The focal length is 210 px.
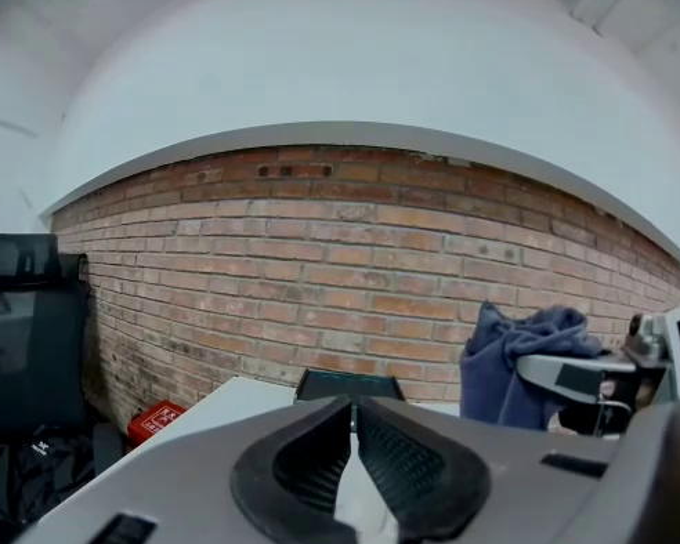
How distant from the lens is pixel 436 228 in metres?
0.519

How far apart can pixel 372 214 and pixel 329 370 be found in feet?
1.458

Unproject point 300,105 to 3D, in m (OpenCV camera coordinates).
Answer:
(-0.098, -0.400, 0.434)

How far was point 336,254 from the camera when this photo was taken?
0.554 meters

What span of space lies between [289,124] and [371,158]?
9.17 inches

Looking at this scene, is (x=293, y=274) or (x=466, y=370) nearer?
(x=466, y=370)

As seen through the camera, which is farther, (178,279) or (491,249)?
(178,279)

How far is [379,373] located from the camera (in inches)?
20.56

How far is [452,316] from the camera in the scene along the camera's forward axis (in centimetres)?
50.2

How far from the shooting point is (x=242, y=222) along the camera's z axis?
1.964 ft

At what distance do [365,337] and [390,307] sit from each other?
0.105 meters

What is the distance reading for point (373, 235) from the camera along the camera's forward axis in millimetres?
542

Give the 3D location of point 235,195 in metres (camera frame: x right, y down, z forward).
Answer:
(-0.324, -0.242, 0.607)

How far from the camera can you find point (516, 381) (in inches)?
5.16

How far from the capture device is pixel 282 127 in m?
0.457

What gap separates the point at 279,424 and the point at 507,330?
0.204 m

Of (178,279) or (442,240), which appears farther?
(178,279)

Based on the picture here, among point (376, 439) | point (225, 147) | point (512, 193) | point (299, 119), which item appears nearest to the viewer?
point (376, 439)

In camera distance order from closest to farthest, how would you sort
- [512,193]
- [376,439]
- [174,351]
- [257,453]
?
1. [257,453]
2. [376,439]
3. [512,193]
4. [174,351]

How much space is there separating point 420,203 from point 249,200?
49.2 centimetres

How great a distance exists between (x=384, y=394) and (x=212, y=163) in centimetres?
88.0

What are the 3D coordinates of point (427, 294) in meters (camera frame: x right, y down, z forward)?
(0.230, 0.058, 0.515)

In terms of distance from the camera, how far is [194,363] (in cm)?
61.0
